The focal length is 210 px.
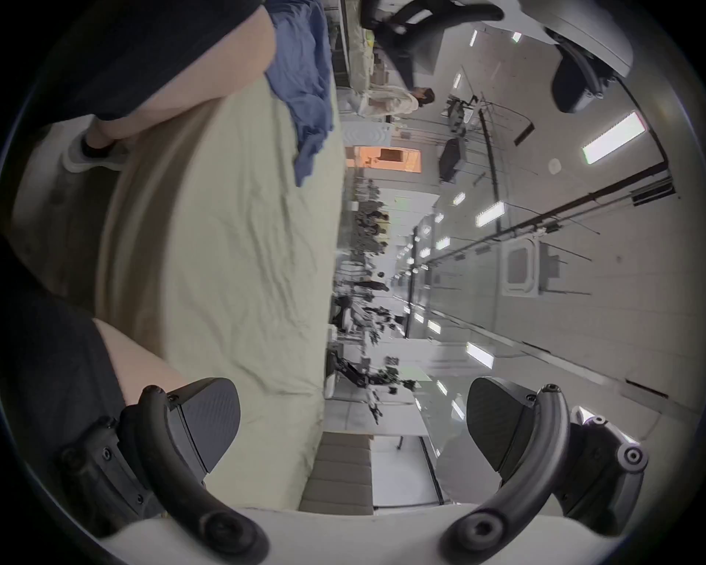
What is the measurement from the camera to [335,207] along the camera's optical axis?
1141 millimetres

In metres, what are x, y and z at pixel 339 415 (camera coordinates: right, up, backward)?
(-0.224, -2.153, -2.946)

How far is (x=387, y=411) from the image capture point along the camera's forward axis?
10.294ft

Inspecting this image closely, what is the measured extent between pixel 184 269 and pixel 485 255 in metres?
8.79

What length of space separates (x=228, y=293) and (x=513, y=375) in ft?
23.14

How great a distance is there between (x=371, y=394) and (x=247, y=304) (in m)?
2.72

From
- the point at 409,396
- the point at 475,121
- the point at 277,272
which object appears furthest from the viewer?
the point at 475,121

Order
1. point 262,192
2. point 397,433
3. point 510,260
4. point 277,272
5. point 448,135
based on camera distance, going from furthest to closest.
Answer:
point 448,135, point 510,260, point 397,433, point 277,272, point 262,192

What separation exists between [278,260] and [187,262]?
26.3cm

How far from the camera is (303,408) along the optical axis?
75.0 cm

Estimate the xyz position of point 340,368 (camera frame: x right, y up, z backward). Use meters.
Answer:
(-0.181, -1.223, -2.827)

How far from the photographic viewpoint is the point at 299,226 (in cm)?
56.9

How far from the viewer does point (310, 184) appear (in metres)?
0.61

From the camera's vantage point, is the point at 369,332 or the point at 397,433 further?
the point at 369,332

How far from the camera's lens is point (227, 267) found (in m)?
0.27

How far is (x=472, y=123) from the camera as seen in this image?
5.17m

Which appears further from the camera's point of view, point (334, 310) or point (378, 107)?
point (334, 310)

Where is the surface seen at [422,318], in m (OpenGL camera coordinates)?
(2.997, -1.541, -8.655)

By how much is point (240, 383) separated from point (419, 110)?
878.3 centimetres

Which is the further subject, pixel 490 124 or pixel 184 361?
pixel 490 124

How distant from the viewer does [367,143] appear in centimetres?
265.7

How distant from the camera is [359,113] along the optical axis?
156.4cm

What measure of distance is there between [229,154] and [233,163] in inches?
0.62
